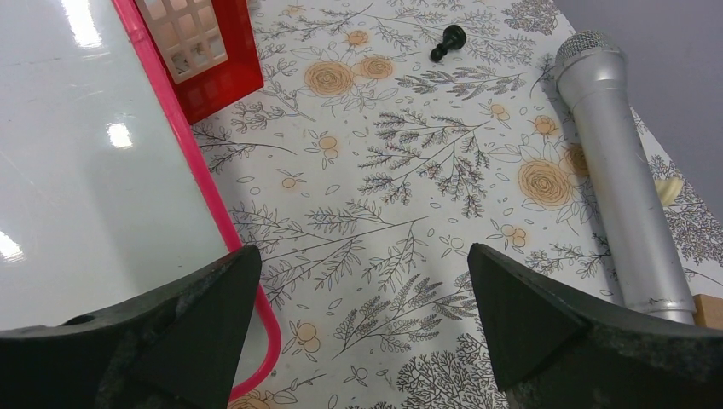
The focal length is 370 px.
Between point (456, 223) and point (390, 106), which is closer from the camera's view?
point (456, 223)

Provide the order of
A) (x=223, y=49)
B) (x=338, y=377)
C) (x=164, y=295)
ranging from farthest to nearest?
(x=223, y=49)
(x=338, y=377)
(x=164, y=295)

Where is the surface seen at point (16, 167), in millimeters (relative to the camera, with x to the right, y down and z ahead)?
(-110, -13, 115)

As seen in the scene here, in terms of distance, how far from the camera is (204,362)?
99mm

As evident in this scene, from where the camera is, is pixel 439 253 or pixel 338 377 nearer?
pixel 338 377

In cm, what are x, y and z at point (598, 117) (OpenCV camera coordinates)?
(16.3, -6.4, 25.5)

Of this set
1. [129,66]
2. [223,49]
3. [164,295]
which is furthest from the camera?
[223,49]

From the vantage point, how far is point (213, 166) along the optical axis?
24.7 centimetres

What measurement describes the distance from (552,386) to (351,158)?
0.651ft

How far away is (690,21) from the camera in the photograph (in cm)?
28.1

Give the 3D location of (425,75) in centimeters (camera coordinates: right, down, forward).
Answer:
(5.1, -11.1, 30.6)

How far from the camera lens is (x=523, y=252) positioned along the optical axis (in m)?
0.23

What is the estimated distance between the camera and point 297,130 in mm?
267

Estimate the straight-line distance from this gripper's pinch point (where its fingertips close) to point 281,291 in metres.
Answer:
0.08

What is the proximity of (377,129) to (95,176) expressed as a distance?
186 mm

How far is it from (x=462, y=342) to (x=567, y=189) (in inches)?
5.43

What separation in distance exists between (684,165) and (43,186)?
39.9cm

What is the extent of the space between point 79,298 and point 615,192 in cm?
28.5

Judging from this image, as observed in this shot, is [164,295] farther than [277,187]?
No

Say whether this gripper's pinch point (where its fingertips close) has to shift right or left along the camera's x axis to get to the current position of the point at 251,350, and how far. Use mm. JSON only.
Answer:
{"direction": "left", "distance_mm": 50}

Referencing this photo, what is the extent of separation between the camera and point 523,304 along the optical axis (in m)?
0.10

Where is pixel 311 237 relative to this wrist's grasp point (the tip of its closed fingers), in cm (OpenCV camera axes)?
(-3.2, -0.1, 7.9)

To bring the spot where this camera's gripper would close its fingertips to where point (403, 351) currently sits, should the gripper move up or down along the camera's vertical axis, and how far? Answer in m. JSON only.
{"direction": "down", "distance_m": 0.060}

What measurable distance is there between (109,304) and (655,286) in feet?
0.87

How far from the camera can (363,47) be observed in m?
0.32

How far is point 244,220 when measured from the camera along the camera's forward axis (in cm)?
23.1

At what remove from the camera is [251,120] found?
26.9 centimetres
